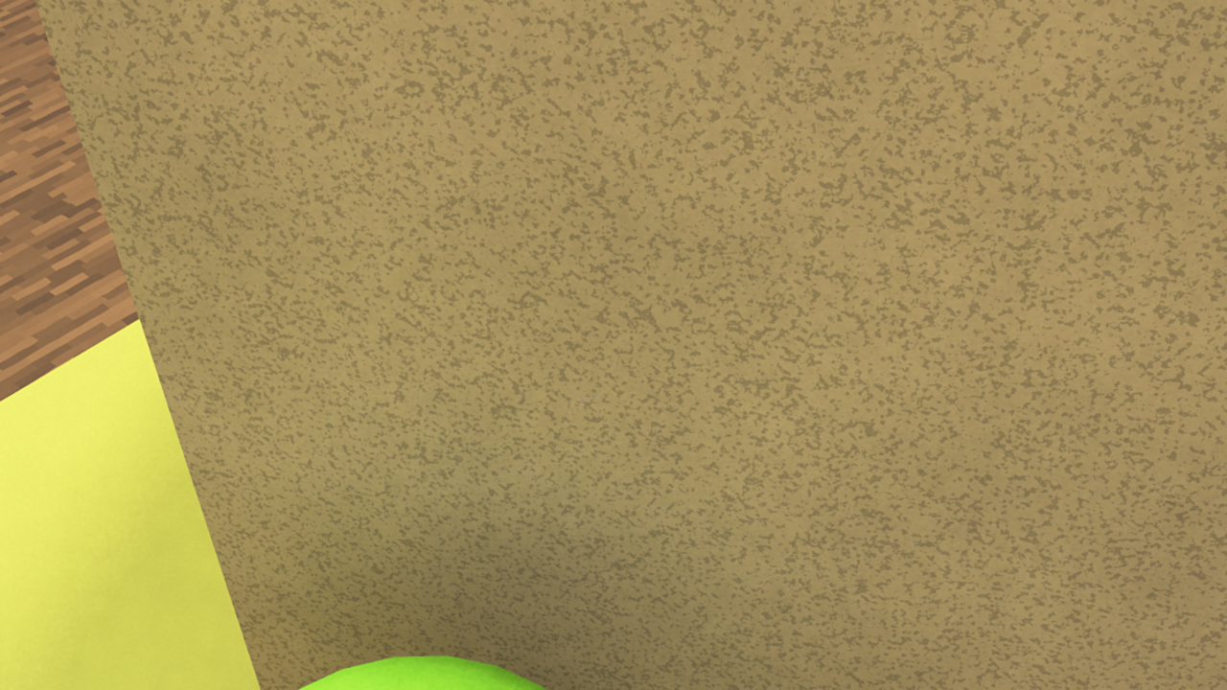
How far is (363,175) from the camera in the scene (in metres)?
0.198

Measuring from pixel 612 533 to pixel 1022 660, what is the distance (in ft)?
0.223

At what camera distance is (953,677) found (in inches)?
9.37

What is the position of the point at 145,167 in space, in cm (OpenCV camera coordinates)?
(-6.6, -2.5, 20.7)

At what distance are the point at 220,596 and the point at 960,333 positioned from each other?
0.193m

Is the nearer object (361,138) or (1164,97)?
(1164,97)

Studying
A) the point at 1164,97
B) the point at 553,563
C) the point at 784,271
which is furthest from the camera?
the point at 553,563

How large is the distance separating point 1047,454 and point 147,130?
0.132m

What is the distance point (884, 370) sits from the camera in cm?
19.9

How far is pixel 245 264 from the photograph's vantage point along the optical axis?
215mm

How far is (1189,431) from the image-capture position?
0.634 ft

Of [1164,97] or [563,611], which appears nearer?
[1164,97]

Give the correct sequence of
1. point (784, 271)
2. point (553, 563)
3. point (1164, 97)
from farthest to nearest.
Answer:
point (553, 563) > point (784, 271) > point (1164, 97)

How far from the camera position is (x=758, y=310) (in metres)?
0.197

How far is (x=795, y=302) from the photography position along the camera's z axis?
0.195 metres

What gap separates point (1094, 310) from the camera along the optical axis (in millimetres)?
184

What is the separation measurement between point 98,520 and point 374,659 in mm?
100

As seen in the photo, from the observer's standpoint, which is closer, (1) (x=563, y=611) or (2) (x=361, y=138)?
(2) (x=361, y=138)

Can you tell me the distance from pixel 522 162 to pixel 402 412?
0.180 ft

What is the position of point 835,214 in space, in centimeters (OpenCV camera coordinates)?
(2.8, -1.6, 18.4)

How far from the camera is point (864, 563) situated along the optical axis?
225 mm

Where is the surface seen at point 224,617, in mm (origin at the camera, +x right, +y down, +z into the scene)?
(-84, 59, 317)

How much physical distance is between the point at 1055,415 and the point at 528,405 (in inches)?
2.99
